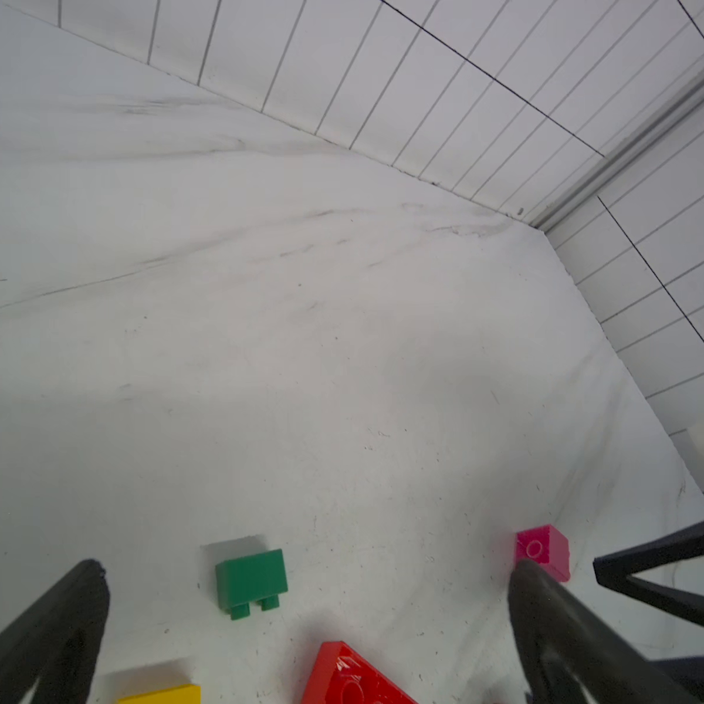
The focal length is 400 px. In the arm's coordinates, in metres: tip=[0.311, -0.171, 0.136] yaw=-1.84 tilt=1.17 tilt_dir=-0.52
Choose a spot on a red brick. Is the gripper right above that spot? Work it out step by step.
Red brick: pixel (355, 673)
Spot straight below the gripper: (170, 618)
Gap right in the picture ≈ 0.085 m
Gap up in the picture ≈ -0.020 m
Picture right, in the arm's axes = (cos(yaw), sin(yaw)) = (cos(-1.84), sin(-1.84)) = (-0.266, -0.964)
Picture up, in the arm's axes = (-sin(yaw), cos(yaw)) = (0.964, -0.266)
Move = gap right × picture right + gap up × picture up = 0.085 × (-0.266, -0.964) + (-0.020) × (0.964, -0.266) = (-0.042, -0.077) m
New position = tip + move = (0.311, -0.171) + (-0.042, -0.077) = (0.269, -0.248) m
Length of the move = √((-0.042)² + (-0.077)²) = 0.088 m
Lined up (within 0.02 m)? 0.088 ≥ 0.02, so no
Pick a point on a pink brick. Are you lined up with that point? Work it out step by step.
Pink brick: pixel (543, 547)
Spot straight below the gripper: (170, 618)
Gap right in the picture ≈ 0.258 m
Gap up in the picture ≈ 0.047 m
Picture right, in the arm's axes = (cos(yaw), sin(yaw)) = (cos(-1.84), sin(-1.84)) = (-0.266, -0.964)
Picture up, in the arm's axes = (-sin(yaw), cos(yaw)) = (0.964, -0.266)
Move = gap right × picture right + gap up × picture up = 0.258 × (-0.266, -0.964) + 0.047 × (0.964, -0.266) = (-0.023, -0.261) m
New position = tip + move = (0.311, -0.171) + (-0.023, -0.261) = (0.288, -0.432) m
Length of the move = √((-0.023)² + (-0.261)²) = 0.262 m
Lined up (within 0.02 m)? 0.262 ≥ 0.02, so no
